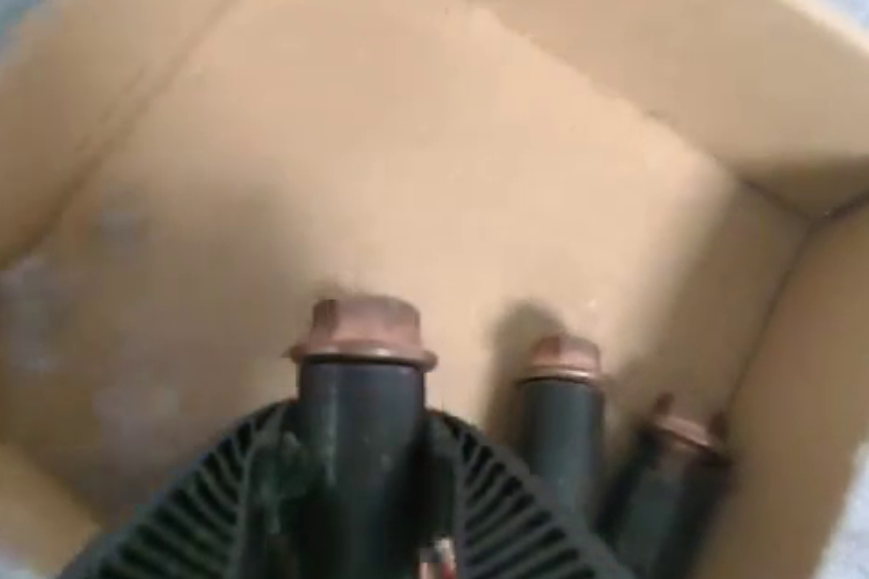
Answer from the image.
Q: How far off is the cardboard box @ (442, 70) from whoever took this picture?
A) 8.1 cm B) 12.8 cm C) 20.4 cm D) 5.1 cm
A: C
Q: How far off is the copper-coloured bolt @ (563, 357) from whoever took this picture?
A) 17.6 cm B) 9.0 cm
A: A
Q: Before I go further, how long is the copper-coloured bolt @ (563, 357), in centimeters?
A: 1.5 cm.
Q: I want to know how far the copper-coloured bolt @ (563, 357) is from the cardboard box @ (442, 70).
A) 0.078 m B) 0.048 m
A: A
